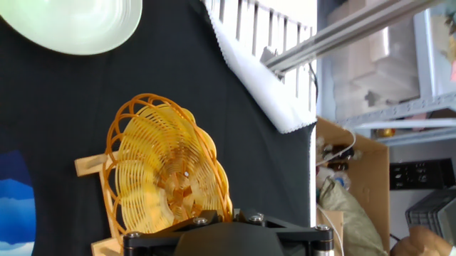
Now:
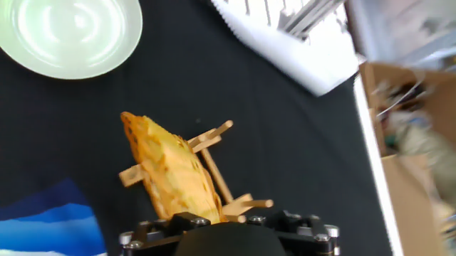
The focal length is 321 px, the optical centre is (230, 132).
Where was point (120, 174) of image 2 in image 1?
[76, 161]
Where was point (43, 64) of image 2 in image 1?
[27, 26]
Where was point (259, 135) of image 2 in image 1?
[222, 156]
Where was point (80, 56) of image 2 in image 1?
[68, 30]
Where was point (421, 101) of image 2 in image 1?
[346, 164]
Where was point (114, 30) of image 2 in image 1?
[109, 15]
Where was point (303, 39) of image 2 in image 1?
[279, 78]
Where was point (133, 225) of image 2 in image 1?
[76, 217]
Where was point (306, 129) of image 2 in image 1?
[264, 161]
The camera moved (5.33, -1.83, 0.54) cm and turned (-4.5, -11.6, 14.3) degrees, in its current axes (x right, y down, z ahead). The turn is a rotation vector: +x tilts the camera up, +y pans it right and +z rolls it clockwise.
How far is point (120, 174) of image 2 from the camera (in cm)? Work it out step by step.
Same point in image 1: (76, 161)
Lens distortion: small
With the camera's turn undone = (76, 161) rotated by (4.5, 11.6, -14.3) degrees = (158, 161)
Parallax in x = 158 - 120 = 38 px
Pixels from centre = 158 - 230 = -72 px
Depth = (focal length · move right - pixels from centre · move ahead) / parallax = (321 · 5.33 - (-72) · 0.54) / 38 = (1710.93 - (-38.88)) / 38 = 1749.81 / 38 = 46.0 cm
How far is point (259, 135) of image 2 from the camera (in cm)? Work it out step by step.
Same point in image 1: (222, 156)
Lens distortion: small
With the camera's turn undone = (222, 156) rotated by (4.5, 11.6, -14.3) degrees = (290, 124)
Parallax in x = 290 - 259 = 31 px
Pixels from centre = 290 - 230 = 60 px
Depth = (focal length · move right - pixels from centre · move ahead) / parallax = (321 · 5.33 - 60 · 0.54) / 31 = (1710.93 - 32.4) / 31 = 1678.53 / 31 = 54.1 cm
